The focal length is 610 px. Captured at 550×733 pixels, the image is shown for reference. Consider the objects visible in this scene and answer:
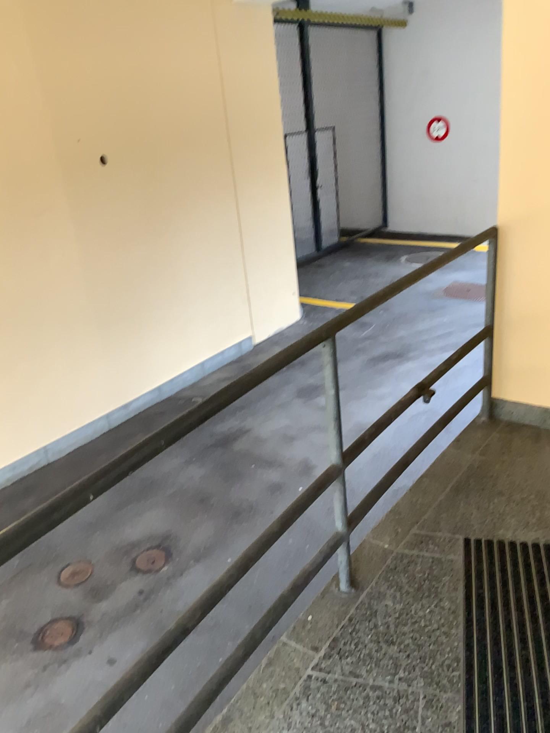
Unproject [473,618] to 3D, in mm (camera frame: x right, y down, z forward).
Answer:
(603, 789, 1850)

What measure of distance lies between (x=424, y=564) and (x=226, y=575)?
892 mm

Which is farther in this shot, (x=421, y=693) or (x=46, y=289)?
(x=46, y=289)

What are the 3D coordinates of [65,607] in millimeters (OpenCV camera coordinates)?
(-1143, 1367, 3354)

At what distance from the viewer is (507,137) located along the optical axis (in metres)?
2.58

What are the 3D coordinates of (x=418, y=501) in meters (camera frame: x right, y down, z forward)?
(0.57, 0.57, 2.42)

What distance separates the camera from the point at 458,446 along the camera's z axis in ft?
9.25

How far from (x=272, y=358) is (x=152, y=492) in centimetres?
294

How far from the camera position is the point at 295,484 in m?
4.19

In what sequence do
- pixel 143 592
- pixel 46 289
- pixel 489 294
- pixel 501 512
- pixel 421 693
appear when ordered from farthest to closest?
1. pixel 46 289
2. pixel 143 592
3. pixel 489 294
4. pixel 501 512
5. pixel 421 693

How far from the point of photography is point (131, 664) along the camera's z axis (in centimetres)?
165

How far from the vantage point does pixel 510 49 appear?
8.20 ft

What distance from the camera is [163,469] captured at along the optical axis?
4410 mm

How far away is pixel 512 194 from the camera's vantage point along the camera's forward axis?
262 cm

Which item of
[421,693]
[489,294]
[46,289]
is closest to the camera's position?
[421,693]

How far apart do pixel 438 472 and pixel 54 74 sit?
152 inches

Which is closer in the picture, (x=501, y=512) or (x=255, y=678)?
(x=255, y=678)

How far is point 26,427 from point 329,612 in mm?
3431

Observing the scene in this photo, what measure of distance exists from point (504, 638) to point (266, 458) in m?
2.86

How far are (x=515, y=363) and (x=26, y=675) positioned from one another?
2754mm

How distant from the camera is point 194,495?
4.15 m

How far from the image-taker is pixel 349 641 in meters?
1.82
